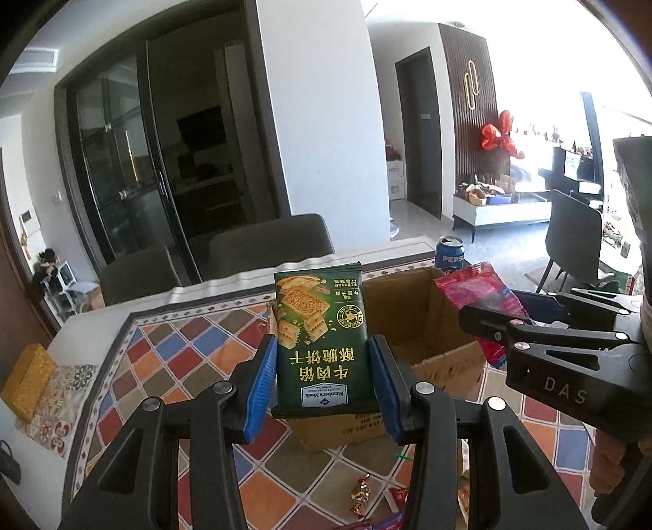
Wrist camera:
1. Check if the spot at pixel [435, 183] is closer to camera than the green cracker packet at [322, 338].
No.
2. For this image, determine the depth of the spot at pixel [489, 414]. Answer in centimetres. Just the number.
5.6
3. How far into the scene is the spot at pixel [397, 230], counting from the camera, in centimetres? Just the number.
200.1
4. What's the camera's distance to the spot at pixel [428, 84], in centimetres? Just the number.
205.8
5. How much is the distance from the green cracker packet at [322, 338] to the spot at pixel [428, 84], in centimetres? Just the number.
321.1
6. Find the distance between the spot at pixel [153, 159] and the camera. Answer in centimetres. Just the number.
114.0
